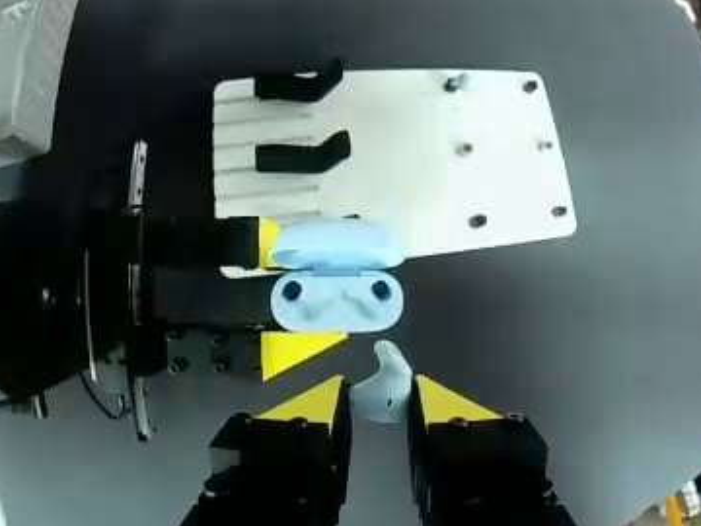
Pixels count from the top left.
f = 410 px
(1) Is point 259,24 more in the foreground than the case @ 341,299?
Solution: nope
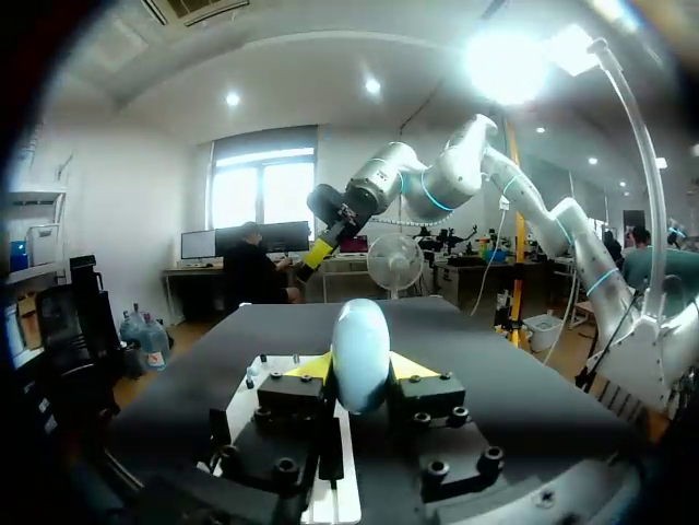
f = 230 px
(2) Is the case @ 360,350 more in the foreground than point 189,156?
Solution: yep
